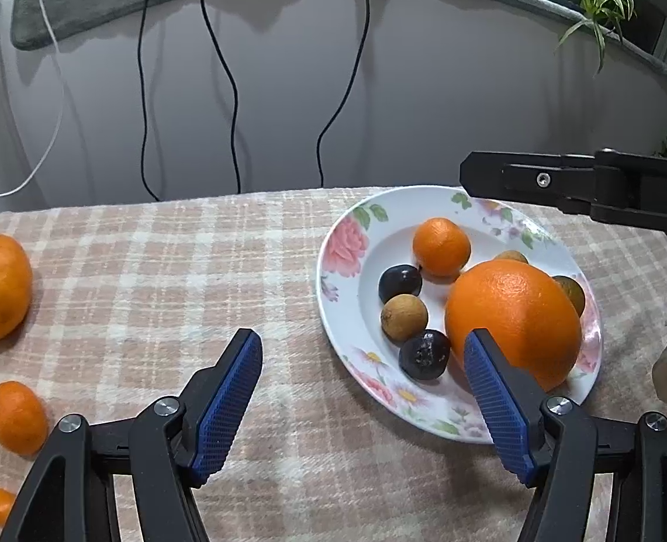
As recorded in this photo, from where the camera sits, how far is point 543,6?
31.1cm

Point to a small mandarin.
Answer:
[16, 416]

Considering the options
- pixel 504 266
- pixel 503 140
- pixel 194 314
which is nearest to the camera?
pixel 504 266

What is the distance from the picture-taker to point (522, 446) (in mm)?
66

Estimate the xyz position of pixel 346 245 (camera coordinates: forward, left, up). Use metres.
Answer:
(0.210, -0.008, 0.015)

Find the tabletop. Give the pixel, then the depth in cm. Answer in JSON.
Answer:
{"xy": [165, 261], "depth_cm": 22.3}

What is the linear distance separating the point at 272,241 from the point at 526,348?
174 millimetres

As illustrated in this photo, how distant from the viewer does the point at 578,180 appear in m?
0.09

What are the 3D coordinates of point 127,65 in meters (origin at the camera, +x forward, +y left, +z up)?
(0.313, 0.243, 0.226)

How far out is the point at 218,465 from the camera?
0.252 feet

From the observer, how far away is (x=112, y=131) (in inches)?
14.58

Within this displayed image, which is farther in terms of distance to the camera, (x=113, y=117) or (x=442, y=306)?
(x=113, y=117)

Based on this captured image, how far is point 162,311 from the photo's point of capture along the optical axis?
7.84 inches

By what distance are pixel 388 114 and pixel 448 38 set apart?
0.13 m

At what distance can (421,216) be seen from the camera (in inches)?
9.51

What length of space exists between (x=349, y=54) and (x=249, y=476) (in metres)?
0.41

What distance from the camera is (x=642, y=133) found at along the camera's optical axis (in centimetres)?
50.0

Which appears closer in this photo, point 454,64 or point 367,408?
point 367,408

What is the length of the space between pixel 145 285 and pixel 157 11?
297 mm
